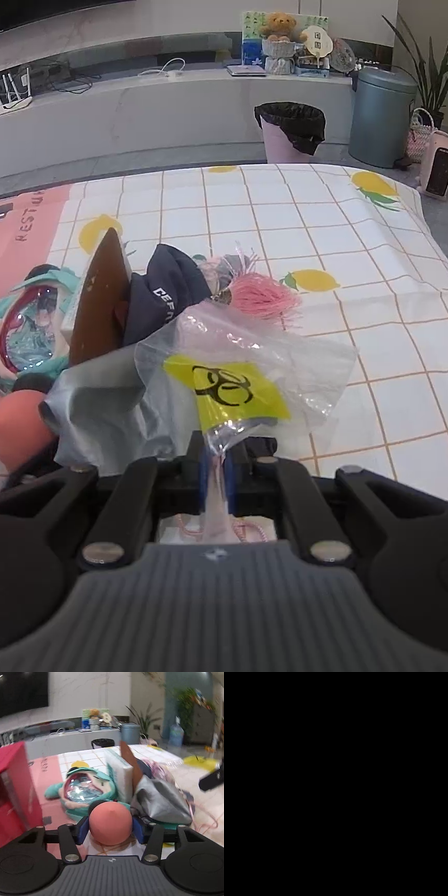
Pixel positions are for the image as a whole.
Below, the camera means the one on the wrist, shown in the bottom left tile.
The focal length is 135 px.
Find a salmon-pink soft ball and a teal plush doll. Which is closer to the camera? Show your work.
Salmon-pink soft ball: pixel (110, 825), depth ≈ 12.0 cm
Teal plush doll: pixel (90, 789), depth ≈ 21.4 cm
Depths: 12.0 < 21.4
Closer: salmon-pink soft ball
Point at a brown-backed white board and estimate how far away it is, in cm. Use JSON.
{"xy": [124, 772], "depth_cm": 17.5}
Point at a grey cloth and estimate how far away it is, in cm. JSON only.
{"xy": [162, 799], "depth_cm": 13.6}
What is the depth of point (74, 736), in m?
1.455
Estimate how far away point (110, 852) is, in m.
0.144
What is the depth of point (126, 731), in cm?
151.9
